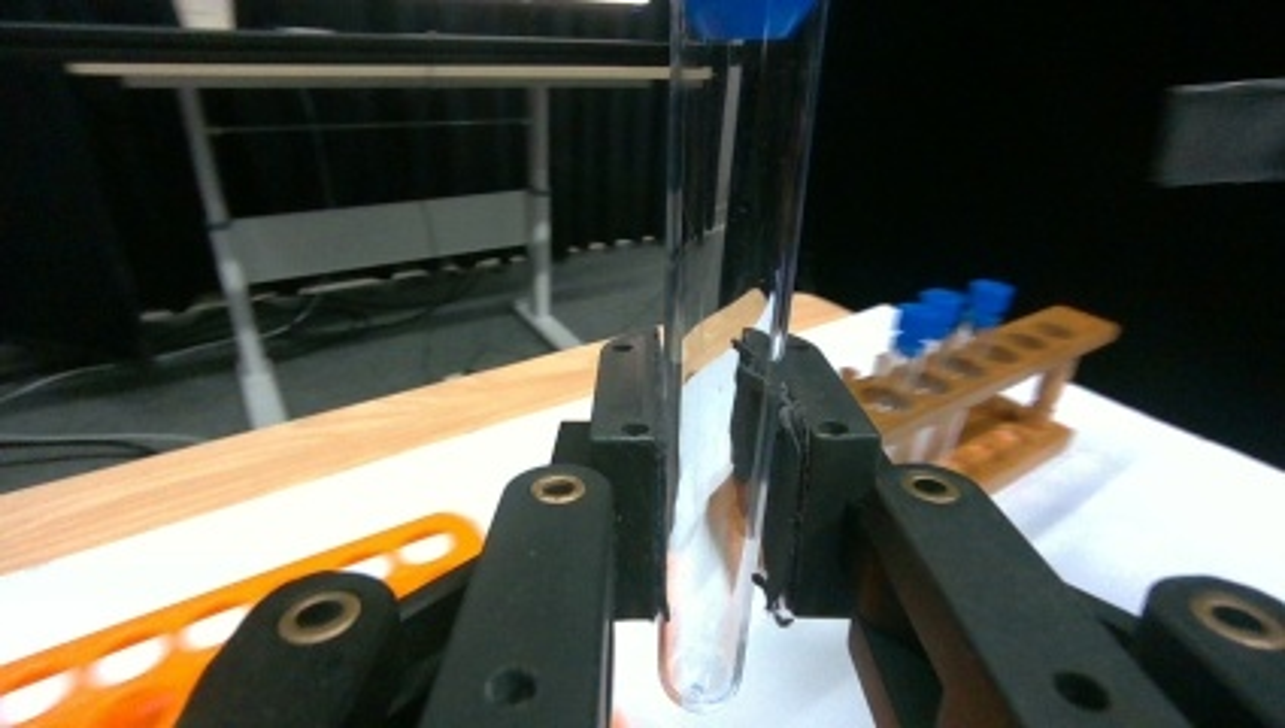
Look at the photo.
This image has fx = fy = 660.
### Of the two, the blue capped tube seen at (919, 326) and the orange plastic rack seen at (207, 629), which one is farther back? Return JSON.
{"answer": "blue capped tube"}

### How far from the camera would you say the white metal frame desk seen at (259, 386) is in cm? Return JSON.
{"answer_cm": 150.4}

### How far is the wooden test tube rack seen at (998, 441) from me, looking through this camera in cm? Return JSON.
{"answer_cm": 38.8}

